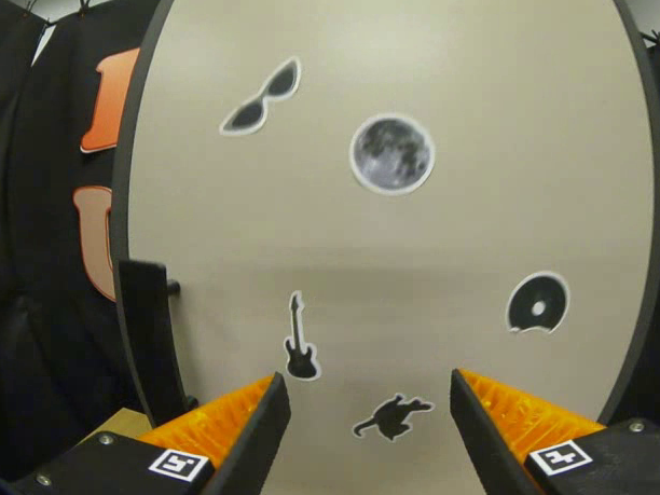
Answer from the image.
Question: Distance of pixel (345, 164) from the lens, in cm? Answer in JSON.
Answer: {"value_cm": 20.6}

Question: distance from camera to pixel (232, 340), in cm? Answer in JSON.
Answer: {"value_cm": 22.6}

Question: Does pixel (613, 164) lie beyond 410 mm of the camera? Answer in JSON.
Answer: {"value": false}

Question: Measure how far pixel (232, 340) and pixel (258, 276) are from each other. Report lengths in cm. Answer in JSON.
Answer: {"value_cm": 5.7}

